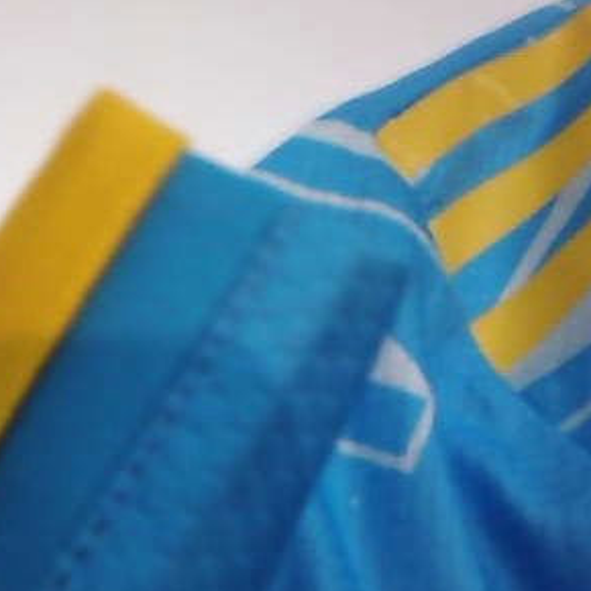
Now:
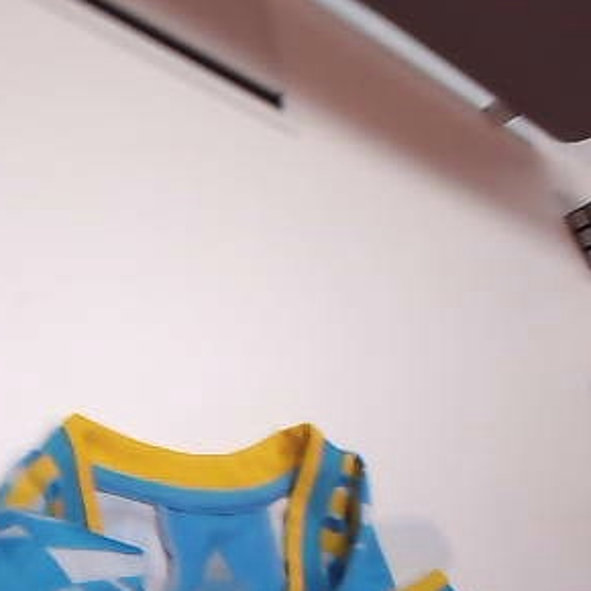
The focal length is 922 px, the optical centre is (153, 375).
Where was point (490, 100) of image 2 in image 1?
out of view
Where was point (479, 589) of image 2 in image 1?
out of view
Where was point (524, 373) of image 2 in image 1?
out of view
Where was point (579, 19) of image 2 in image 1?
out of view
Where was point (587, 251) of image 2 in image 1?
out of view
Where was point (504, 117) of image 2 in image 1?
out of view
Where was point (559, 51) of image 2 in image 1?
out of view
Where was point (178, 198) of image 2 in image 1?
out of view
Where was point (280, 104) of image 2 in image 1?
out of view
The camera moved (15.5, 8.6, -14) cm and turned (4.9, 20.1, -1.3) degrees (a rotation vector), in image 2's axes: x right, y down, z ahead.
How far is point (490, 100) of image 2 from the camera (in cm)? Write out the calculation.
Match in image 1: out of view, so can't triangulate
Estimated depth ≈ 86.2 cm
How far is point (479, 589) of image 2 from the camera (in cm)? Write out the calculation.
Match in image 1: out of view, so can't triangulate
Estimated depth ≈ 52.9 cm
